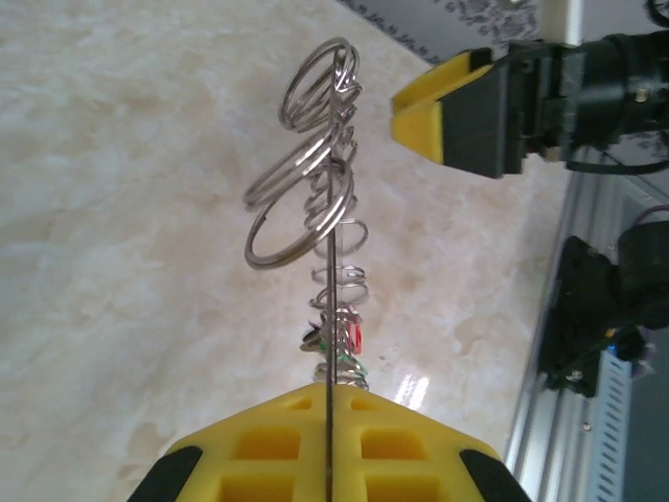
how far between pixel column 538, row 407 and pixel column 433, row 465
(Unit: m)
0.424 metres
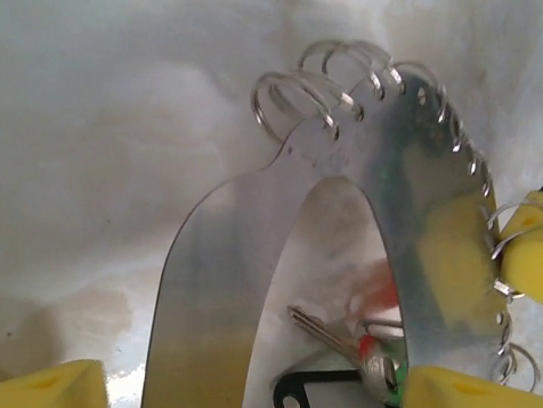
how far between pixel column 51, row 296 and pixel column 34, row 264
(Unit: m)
0.008 metres
